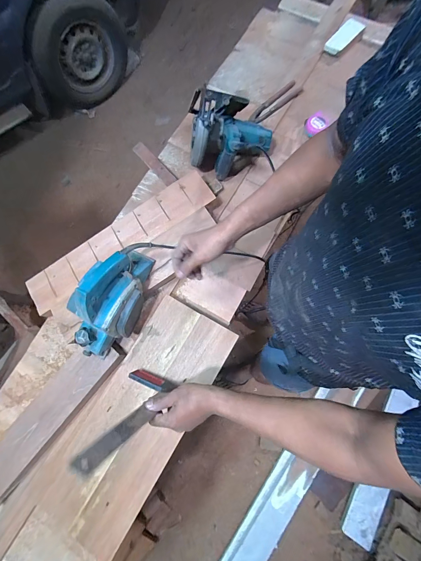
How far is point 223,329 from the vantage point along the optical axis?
66.2 centimetres

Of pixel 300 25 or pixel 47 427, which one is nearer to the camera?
pixel 47 427

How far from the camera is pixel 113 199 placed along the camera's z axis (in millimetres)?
1896

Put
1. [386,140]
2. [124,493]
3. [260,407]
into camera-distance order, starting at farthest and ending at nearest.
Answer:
[124,493]
[260,407]
[386,140]

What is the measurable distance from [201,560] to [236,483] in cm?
36.7

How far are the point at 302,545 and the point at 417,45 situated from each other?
182.6 cm

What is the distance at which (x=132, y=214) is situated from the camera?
2.421 feet

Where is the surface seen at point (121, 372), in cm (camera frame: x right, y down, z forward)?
(-22.3, 23.0, 66.3)

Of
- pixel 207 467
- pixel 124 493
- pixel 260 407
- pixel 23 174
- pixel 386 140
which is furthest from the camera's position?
pixel 23 174

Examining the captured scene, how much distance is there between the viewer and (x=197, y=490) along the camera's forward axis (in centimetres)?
129.8

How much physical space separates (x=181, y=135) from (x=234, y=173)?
0.225 metres

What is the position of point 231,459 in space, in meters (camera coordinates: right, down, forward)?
(0.107, 0.905, 1.334)

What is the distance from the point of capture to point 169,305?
2.271 feet

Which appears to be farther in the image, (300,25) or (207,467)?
(207,467)

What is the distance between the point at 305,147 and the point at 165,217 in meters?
0.396

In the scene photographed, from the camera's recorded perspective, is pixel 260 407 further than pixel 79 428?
No

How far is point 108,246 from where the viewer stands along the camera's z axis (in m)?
0.728

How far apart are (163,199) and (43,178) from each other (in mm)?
1595

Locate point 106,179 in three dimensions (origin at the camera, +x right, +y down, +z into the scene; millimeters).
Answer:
(-744, -723, 1894)

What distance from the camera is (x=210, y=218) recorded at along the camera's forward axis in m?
0.701

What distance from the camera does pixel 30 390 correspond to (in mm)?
722

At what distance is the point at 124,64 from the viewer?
203.1cm

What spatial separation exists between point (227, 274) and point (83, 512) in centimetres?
65.6
